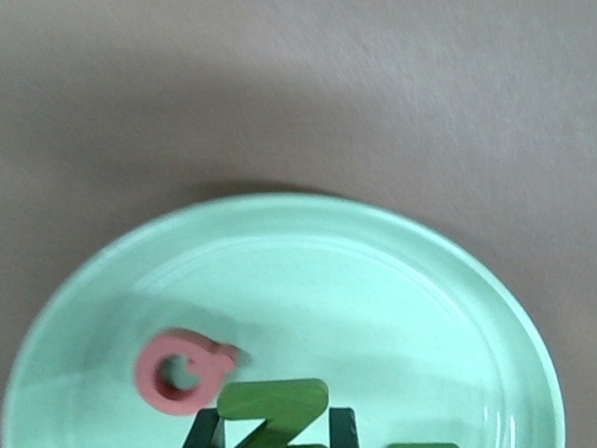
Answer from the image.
In this image, the depth of the spot at pixel (248, 91) is roughly 7.2 inches.
The straight-line distance between the mint green plate seen at (280, 256) and the spot at pixel (126, 319) is 2.3 inches.
The red letter seen at (184, 369) appears at a camera distance of 7.8 inches.
By my estimate, the mint green plate seen at (280, 256) is 7.4 inches from the camera.
distance from the spot at pixel (264, 26) to the red letter seen at (184, 369) is roughly 5.0 inches
The camera depth at the spot at pixel (6, 214) is 7.6 inches.
The range from the camera to the spot at pixel (126, 319) is 7.4 inches.
